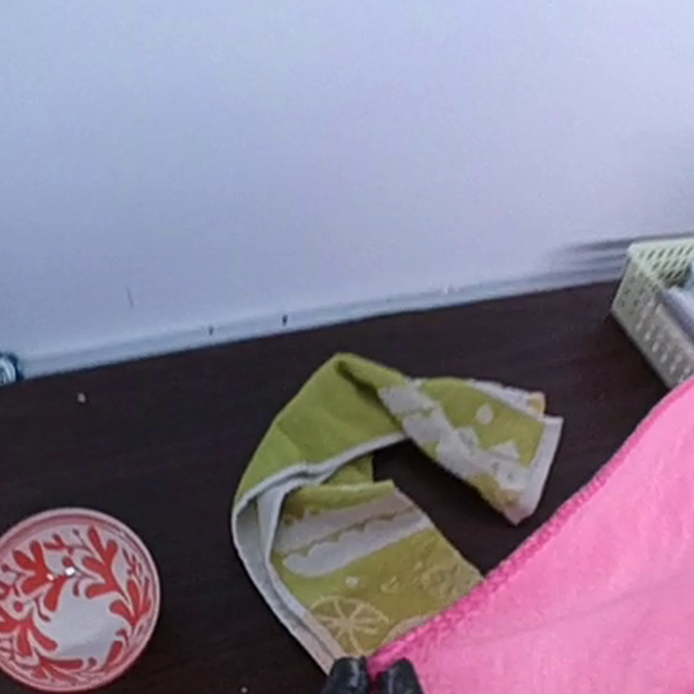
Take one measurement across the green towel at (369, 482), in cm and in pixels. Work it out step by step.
Physical size ≈ 16.0 cm
Endpoints: (279, 414), (452, 546)
Apparent size = √((452 - 279)² + (546 - 414)²) = 218 px
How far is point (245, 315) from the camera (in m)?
0.578
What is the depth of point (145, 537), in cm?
41.1
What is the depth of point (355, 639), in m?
0.369
